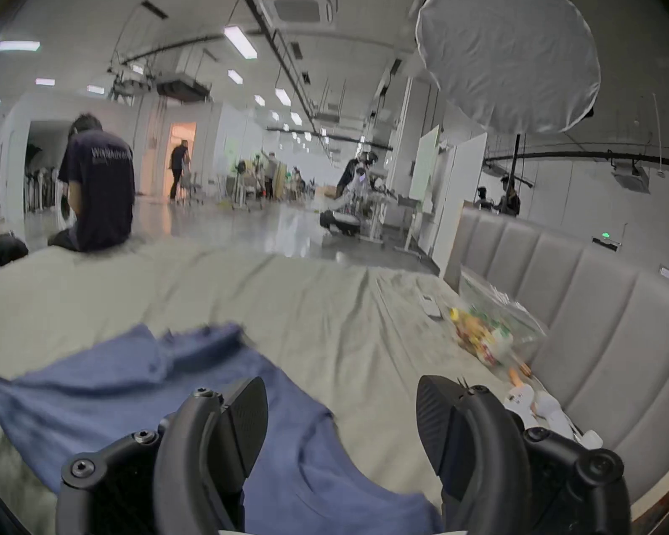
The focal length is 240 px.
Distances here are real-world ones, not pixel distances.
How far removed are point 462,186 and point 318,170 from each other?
510.0 centimetres

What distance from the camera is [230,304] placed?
55.9 centimetres

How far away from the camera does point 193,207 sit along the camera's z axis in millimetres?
4709

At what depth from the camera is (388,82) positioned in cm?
525.9

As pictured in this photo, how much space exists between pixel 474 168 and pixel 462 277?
7.951ft

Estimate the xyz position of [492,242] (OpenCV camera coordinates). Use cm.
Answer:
(53.8, -9.2, 69.9)

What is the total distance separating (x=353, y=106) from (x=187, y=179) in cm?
517.3

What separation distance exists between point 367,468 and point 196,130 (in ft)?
26.019

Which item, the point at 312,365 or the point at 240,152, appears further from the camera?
the point at 240,152

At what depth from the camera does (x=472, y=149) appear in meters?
2.324

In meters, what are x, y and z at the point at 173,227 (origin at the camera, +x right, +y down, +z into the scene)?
(-2.464, -0.632, 3.108)

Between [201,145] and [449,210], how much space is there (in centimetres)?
663.9

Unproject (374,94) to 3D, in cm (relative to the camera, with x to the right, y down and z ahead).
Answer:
(114.4, -526.0, 594.9)

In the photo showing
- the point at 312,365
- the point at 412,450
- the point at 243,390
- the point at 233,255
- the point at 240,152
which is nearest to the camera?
the point at 243,390

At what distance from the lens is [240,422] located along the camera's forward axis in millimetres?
60

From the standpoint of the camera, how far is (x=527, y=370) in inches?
16.67

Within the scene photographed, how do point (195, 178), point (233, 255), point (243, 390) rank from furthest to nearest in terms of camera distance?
point (195, 178) > point (233, 255) > point (243, 390)

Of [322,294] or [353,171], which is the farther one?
[353,171]

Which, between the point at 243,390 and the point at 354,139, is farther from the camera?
the point at 354,139

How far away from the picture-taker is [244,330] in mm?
476

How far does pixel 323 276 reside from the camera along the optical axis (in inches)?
33.31

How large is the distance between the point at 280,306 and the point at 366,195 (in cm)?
372.8

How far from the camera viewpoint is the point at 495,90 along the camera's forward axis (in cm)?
70.4
